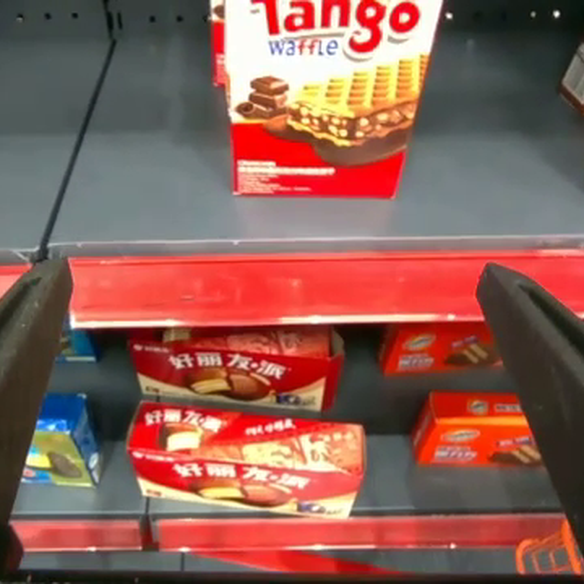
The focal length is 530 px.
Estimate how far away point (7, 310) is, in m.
0.099
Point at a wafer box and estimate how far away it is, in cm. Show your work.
Position in the image: (328, 57)
Edge pixels: (229, 98), (419, 98)
Size in pixels = 419 - 229 = 190 px
Actual size ≈ 9.6 cm
Depth = focal length × actual size / size in pixels = 530 × 9.6 / 190 = 26.8 cm
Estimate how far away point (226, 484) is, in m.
0.551
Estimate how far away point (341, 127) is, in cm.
27.9
